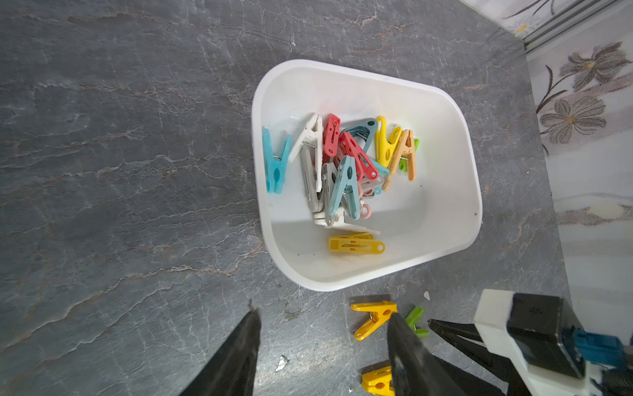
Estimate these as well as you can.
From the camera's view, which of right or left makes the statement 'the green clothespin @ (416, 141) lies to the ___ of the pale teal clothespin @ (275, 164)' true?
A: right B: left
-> A
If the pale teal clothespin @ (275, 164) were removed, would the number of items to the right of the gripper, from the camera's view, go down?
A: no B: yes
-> A
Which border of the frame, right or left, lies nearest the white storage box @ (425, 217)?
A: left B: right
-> B
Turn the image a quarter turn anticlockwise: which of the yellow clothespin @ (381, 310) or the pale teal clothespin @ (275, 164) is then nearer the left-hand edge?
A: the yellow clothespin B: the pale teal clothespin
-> B
